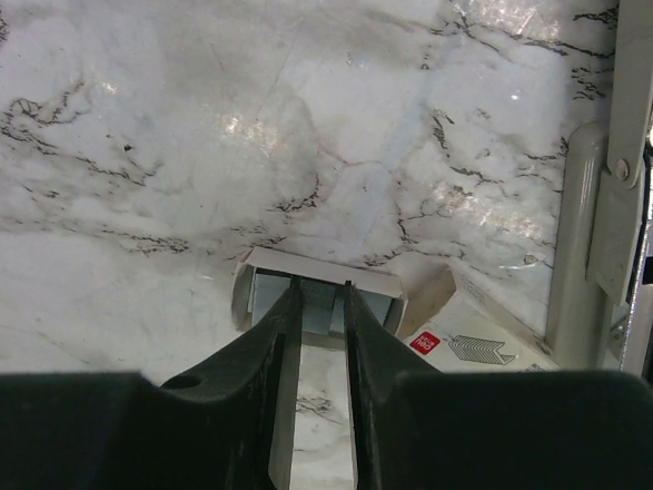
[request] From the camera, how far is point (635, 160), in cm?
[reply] 10.6
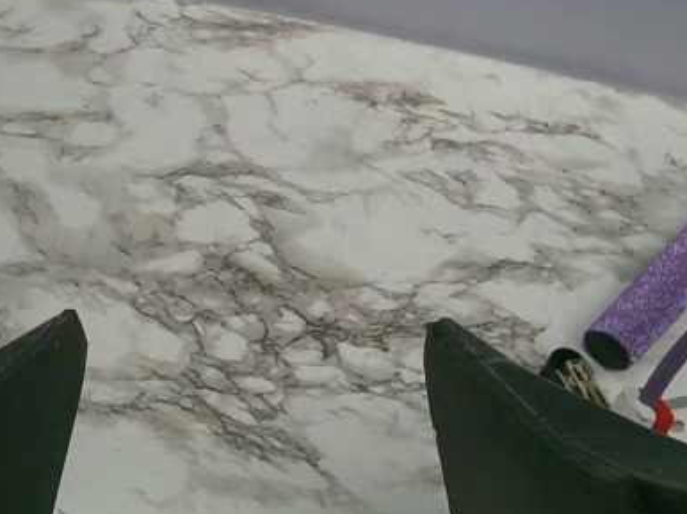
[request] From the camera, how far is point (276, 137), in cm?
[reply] 56.2
